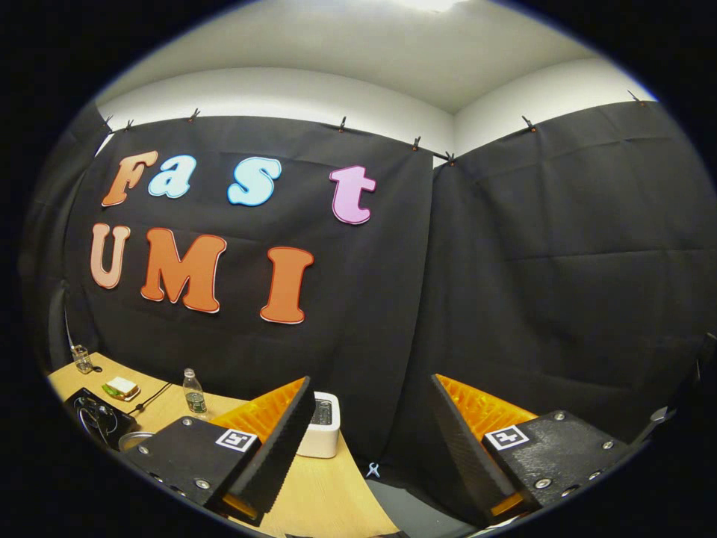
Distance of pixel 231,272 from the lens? 74.2 cm
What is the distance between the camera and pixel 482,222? 73.8 cm
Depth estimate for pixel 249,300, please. 75.9 cm
